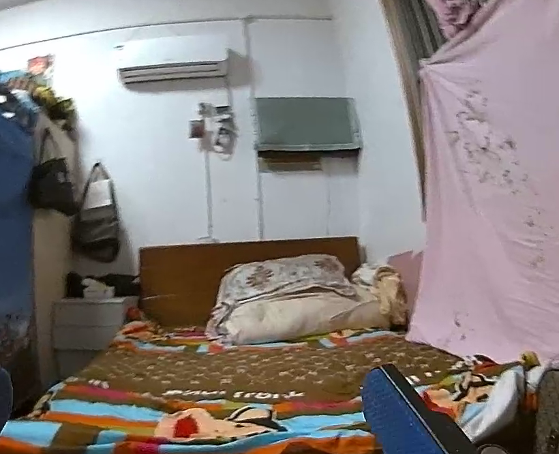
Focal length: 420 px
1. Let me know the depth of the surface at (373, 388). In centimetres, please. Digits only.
11.0
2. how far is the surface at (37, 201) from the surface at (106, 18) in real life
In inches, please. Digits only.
72.0
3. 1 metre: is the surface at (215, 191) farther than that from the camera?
Yep.
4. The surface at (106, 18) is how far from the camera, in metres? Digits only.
2.812
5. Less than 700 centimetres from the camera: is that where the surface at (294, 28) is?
Yep.
